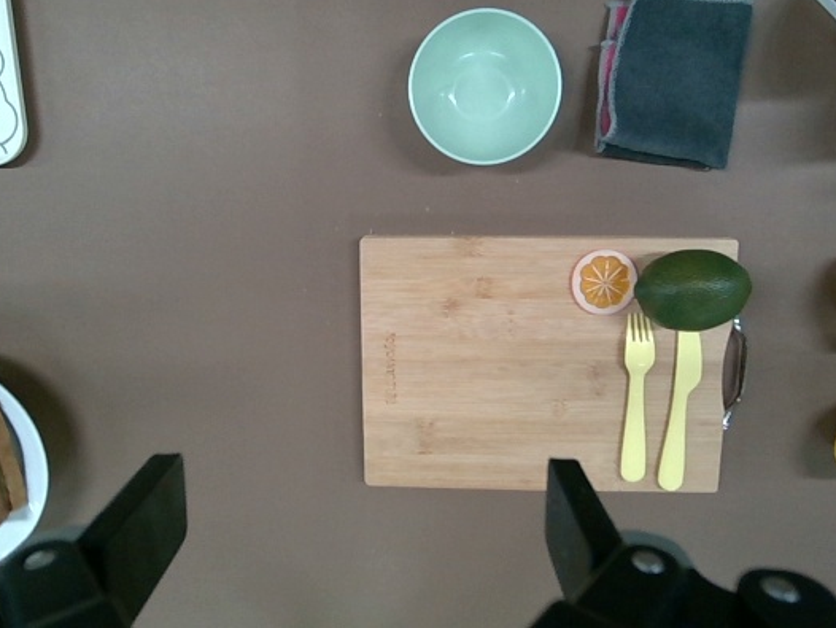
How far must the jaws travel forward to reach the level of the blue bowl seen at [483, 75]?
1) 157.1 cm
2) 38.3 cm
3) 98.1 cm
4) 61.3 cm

2) 38.3 cm

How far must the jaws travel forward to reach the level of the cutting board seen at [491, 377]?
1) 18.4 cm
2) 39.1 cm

2) 39.1 cm

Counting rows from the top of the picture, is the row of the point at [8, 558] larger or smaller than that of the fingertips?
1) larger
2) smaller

1) larger

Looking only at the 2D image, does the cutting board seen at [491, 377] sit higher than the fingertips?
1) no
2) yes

2) yes

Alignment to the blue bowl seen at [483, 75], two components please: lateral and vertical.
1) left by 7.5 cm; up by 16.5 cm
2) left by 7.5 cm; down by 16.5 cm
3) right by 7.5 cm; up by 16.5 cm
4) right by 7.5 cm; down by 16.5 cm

3) right by 7.5 cm; up by 16.5 cm

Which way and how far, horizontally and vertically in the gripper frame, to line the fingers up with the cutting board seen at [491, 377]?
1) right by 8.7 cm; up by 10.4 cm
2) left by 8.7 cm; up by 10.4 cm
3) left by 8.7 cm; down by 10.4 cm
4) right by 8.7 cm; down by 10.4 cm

4) right by 8.7 cm; down by 10.4 cm

